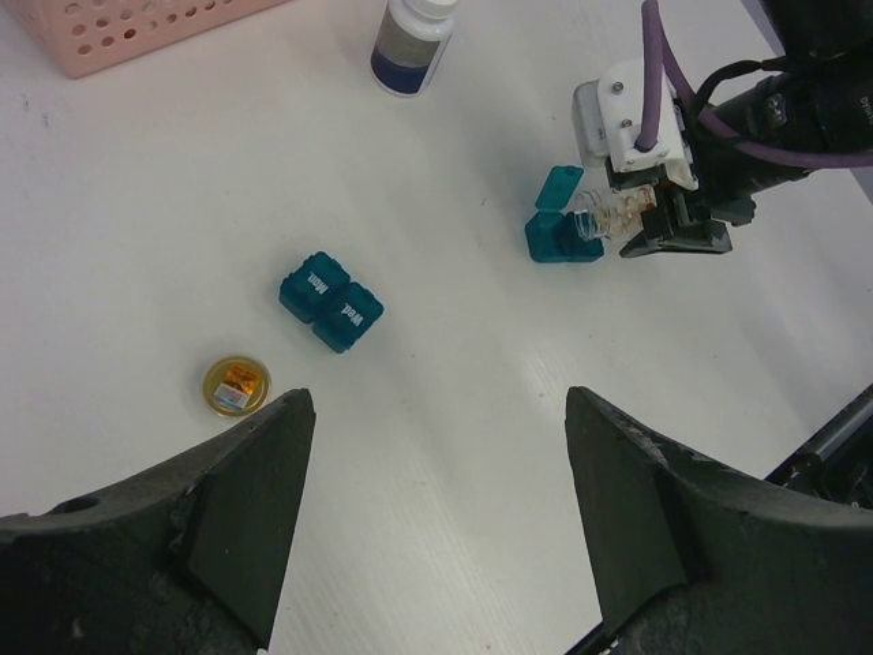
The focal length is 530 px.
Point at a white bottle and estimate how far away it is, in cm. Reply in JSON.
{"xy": [409, 45], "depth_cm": 38.0}
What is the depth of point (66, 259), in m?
0.306
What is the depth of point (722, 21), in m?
0.636
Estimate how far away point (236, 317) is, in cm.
33.0
